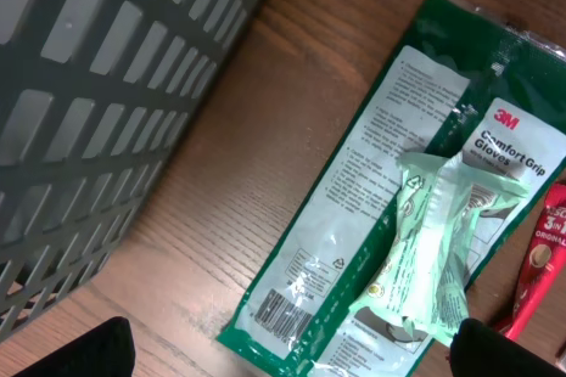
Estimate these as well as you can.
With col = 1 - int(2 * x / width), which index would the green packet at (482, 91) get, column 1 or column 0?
column 0
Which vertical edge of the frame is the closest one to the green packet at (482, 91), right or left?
right
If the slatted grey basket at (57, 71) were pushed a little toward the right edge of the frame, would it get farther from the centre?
no
